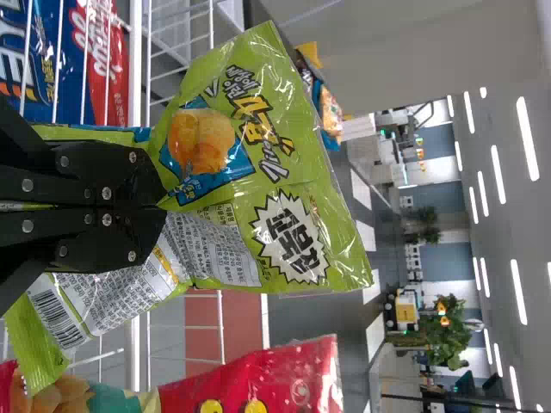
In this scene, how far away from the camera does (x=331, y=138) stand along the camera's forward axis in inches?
60.09

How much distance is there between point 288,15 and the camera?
1.596 metres

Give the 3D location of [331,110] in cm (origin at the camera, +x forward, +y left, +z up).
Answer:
(146.8, -22.3, 40.8)

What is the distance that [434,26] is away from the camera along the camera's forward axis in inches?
57.25

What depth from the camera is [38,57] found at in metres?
0.307

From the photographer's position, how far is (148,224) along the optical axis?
155 millimetres

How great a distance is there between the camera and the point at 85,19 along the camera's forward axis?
0.330m

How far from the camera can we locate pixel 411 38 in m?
1.524

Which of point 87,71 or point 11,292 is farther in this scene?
point 87,71

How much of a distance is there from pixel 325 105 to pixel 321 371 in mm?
1316

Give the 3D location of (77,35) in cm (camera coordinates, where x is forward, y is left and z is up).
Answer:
(32.6, 19.5, 16.4)

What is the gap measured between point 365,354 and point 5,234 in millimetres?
5829

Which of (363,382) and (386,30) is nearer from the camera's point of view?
(386,30)

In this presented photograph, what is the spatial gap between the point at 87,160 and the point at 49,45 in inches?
10.90

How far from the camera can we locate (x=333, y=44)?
160.2cm

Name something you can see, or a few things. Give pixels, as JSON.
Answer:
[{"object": "green bag", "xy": [301, 185]}]

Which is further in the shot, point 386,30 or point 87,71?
point 386,30

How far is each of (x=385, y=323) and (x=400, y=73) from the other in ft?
20.143
